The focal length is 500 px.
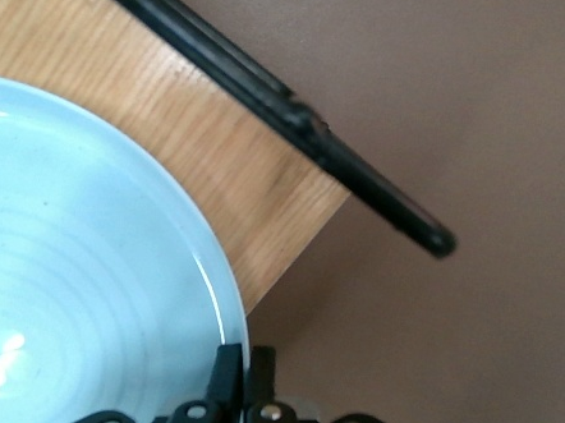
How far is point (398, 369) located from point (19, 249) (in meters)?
0.27

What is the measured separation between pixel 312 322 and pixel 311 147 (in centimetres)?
22.5

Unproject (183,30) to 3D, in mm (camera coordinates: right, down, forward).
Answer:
(-26, -47, 127)

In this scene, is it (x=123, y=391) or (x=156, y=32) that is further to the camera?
(x=123, y=391)

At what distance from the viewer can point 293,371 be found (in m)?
0.35

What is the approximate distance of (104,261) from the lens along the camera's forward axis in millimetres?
163

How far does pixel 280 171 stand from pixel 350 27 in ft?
0.58

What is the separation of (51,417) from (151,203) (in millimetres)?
87

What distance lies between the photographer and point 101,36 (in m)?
0.15

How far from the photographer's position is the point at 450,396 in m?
0.35

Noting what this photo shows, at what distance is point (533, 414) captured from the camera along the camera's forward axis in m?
0.35

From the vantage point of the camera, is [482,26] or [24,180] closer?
[24,180]

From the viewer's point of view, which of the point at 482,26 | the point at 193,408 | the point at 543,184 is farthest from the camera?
the point at 543,184

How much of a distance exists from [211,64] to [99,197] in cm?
5.9

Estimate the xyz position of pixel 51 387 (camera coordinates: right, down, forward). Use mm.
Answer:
(-81, 62, 173)

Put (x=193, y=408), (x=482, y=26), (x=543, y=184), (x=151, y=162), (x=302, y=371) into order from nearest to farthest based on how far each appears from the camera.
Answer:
(x=193, y=408), (x=151, y=162), (x=482, y=26), (x=543, y=184), (x=302, y=371)

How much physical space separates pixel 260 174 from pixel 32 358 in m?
0.10

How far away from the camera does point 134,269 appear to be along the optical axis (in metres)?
0.16

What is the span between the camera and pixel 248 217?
15.9cm

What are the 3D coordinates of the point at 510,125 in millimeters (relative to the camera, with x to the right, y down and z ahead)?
(142, -54, 306)

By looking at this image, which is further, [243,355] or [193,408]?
[243,355]

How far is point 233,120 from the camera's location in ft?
0.50

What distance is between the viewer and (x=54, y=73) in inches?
5.95
